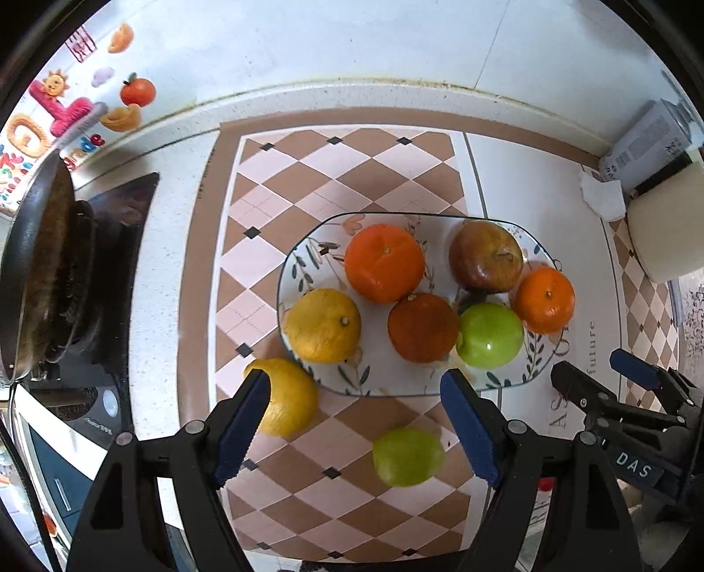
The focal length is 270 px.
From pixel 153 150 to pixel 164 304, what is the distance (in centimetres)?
27.4

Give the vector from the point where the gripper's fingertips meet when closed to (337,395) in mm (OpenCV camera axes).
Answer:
(-14, 53, 103)

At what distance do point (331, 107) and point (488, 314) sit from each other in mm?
308

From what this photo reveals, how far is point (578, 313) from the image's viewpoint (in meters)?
0.241

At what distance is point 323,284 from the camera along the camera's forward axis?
24.1 centimetres

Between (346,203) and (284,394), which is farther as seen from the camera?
(346,203)

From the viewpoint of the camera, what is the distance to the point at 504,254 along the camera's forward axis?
187 millimetres

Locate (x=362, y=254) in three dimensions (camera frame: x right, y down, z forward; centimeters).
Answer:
(0.7, -3.3, 19.9)

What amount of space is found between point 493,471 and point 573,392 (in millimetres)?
98

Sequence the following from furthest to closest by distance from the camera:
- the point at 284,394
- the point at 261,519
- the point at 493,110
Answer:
1. the point at 493,110
2. the point at 261,519
3. the point at 284,394

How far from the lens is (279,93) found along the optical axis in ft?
0.833

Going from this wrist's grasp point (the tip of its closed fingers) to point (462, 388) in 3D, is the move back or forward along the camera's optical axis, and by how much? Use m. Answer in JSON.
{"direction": "back", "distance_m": 0.034}

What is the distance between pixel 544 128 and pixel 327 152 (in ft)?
1.092

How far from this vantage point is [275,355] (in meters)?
0.240

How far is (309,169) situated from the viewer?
0.274m

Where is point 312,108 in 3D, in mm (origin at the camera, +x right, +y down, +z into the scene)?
(-54, -249, 286)

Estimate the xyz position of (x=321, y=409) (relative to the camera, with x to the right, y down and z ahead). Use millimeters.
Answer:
(-29, 101, 232)

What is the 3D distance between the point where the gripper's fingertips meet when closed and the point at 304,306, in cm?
7.4

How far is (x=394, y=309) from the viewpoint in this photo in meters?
0.205

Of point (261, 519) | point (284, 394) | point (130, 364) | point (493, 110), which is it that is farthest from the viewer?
point (493, 110)

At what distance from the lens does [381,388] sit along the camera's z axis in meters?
0.210

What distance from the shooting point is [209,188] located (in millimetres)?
274

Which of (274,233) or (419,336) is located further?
(274,233)

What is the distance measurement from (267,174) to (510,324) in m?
0.288

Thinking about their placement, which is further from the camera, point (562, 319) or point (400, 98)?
point (400, 98)

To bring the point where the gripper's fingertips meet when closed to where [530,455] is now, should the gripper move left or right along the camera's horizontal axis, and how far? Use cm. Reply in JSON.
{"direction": "right", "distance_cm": 5.3}

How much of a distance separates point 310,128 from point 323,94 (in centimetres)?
4.9
